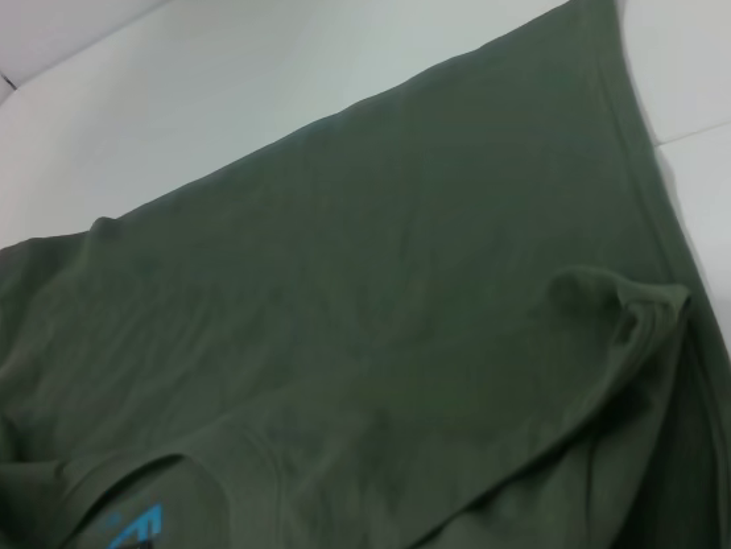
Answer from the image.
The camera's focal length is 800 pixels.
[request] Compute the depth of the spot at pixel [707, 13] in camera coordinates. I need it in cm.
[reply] around 40.7 centimetres
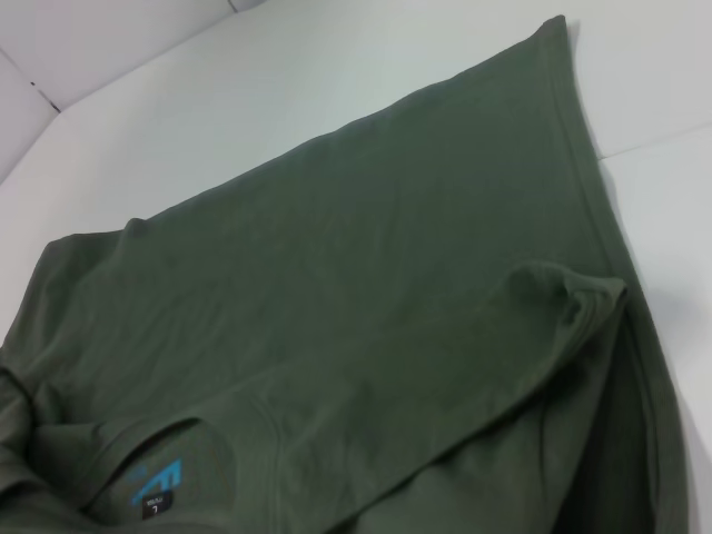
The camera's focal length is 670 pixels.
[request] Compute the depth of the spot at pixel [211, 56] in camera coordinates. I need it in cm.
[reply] around 90.8 centimetres
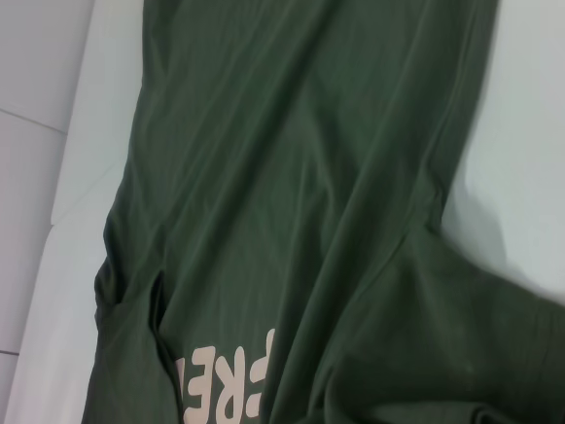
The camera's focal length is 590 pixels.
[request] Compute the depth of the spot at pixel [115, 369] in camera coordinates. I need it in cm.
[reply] around 51.9 centimetres
